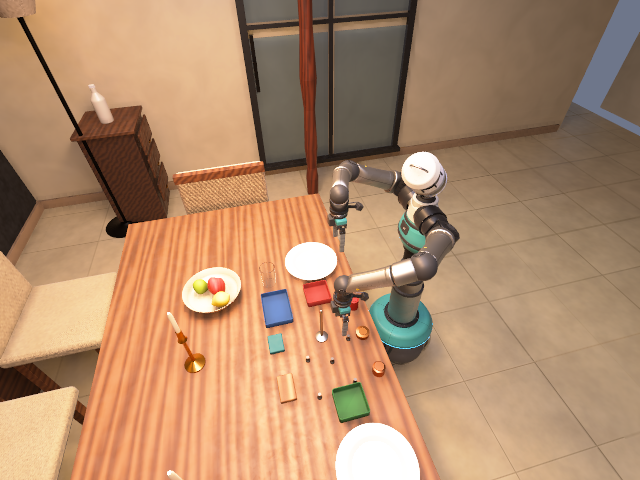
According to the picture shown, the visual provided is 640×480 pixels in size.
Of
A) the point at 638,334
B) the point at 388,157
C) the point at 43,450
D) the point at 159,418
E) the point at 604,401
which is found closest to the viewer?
the point at 159,418

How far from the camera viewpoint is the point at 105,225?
10.605ft

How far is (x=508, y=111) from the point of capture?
4029mm

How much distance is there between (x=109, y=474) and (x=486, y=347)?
6.808 ft

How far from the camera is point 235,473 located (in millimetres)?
1111

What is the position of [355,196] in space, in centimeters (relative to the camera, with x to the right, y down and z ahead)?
(34.9, -42.8, 347.6)

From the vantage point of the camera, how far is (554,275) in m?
2.69

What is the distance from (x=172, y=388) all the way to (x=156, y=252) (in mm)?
782

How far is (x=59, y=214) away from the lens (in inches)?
132.54

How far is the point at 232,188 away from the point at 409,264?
131.2cm

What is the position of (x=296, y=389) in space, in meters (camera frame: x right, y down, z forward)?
(-0.087, 0.550, 1.301)

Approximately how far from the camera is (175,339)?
1.47 metres

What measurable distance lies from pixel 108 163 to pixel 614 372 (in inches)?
149.18

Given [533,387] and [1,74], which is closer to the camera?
[533,387]

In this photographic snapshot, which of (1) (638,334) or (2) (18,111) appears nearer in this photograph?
(1) (638,334)

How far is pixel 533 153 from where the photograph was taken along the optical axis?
4002mm

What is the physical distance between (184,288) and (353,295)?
811 millimetres

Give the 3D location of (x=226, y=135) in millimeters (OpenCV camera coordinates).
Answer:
(-903, -1009, 3413)

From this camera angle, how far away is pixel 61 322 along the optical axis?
184.8 centimetres

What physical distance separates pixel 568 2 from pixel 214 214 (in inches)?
152.77

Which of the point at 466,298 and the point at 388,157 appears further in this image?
the point at 388,157

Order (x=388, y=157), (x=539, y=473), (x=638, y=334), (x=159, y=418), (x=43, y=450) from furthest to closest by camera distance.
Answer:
1. (x=388, y=157)
2. (x=638, y=334)
3. (x=539, y=473)
4. (x=43, y=450)
5. (x=159, y=418)

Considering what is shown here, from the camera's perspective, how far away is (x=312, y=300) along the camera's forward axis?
1.59 meters
